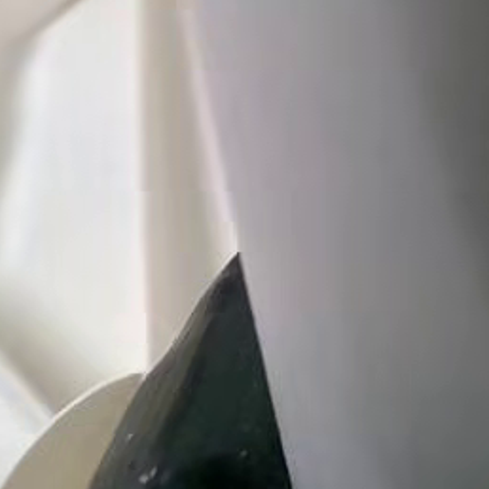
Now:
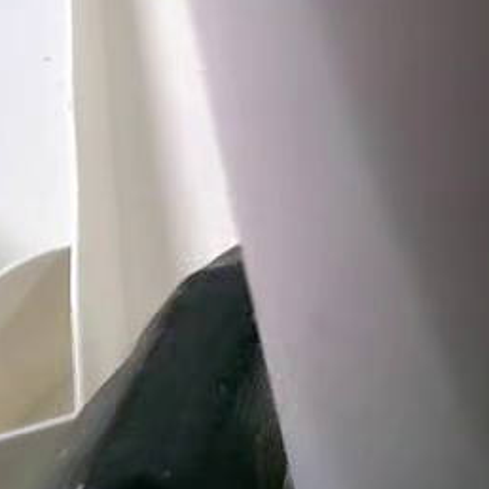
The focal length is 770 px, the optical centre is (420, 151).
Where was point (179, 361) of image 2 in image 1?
on the gripper
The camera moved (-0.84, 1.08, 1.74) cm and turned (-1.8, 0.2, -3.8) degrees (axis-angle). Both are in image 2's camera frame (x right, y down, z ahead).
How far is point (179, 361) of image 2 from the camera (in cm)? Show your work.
Same point in image 1: it moves with the camera, so can't triangulate
Depth ≈ 6.3 cm
